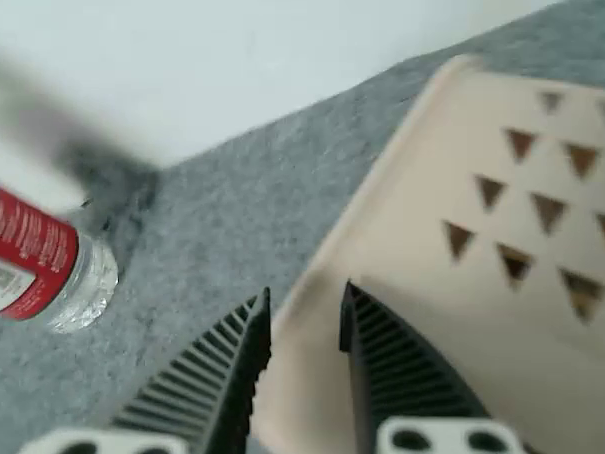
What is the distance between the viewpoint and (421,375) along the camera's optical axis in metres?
0.091

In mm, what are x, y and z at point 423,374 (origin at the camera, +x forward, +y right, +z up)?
(91, 24, -29)

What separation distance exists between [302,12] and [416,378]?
0.170 metres

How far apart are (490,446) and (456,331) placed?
51 millimetres

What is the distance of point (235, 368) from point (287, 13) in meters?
0.166

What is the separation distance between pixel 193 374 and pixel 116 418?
16mm

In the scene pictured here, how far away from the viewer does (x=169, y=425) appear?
0.079 meters

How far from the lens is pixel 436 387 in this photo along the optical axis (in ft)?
0.289

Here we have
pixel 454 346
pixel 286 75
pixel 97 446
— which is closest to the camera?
pixel 97 446

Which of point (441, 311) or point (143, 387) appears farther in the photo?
point (441, 311)

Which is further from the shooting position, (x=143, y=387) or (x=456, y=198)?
(x=456, y=198)

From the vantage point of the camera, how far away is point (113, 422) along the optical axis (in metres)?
0.079

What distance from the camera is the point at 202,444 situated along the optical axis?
0.247 feet

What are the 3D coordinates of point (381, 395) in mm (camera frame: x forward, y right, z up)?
(86, 15, -31)

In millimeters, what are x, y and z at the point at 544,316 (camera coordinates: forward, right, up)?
(116, 61, -22)

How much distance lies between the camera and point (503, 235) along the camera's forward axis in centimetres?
12.9

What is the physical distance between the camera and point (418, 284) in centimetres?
13.6

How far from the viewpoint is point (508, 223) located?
0.129 meters

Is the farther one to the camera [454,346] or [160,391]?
[454,346]

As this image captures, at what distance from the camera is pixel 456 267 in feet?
0.433

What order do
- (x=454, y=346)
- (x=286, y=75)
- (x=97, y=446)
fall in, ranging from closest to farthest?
1. (x=97, y=446)
2. (x=454, y=346)
3. (x=286, y=75)

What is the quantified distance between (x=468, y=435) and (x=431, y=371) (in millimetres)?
18

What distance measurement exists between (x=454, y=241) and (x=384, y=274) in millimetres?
23
